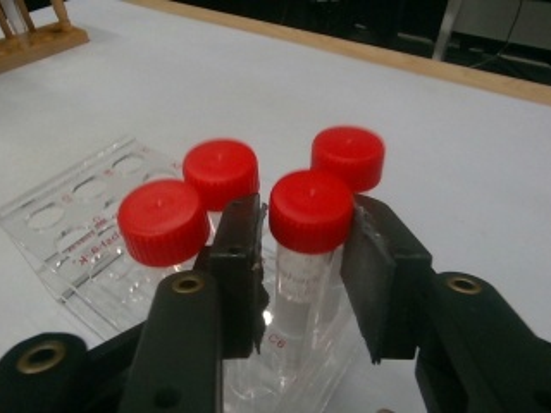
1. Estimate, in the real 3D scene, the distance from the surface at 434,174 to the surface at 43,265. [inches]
10.7
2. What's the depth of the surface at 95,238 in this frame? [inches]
6.3
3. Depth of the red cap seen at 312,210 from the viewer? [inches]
3.2
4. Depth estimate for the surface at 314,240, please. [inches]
3.3
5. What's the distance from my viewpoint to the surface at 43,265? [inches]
6.1
